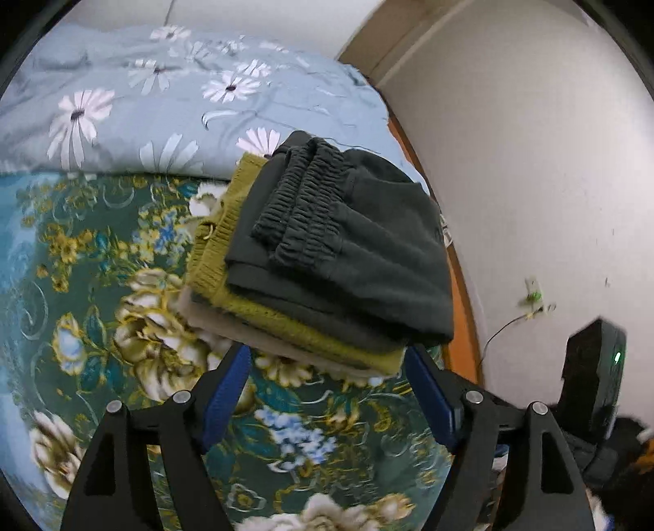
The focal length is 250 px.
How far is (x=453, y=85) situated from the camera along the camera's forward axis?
138.1cm

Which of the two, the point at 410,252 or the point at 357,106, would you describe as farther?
the point at 357,106

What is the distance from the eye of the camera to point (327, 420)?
35.6cm

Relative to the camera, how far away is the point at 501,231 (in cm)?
133.1

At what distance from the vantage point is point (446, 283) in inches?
9.79

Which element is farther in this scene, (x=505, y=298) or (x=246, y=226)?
(x=505, y=298)

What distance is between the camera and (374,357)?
0.823ft

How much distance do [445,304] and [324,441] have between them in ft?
0.93

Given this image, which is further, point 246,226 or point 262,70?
point 262,70

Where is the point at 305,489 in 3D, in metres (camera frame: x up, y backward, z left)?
(-0.325, -0.291, 0.033)

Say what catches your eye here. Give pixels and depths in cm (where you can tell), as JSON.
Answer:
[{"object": "olive knit", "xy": [221, 245], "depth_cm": 20.2}, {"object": "bedspread", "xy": [102, 286]}, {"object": "wall", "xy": [531, 163]}, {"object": "pale blue quilt", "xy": [143, 102]}]

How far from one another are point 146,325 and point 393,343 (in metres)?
0.32

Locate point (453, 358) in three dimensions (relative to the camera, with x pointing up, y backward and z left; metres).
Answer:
(-0.190, -0.543, -0.310)

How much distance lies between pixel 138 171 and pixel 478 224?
180.9 centimetres

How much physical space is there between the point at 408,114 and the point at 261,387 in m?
2.42

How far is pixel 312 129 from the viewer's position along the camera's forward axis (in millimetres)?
499

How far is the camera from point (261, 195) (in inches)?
8.16

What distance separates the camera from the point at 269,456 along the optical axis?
0.29m
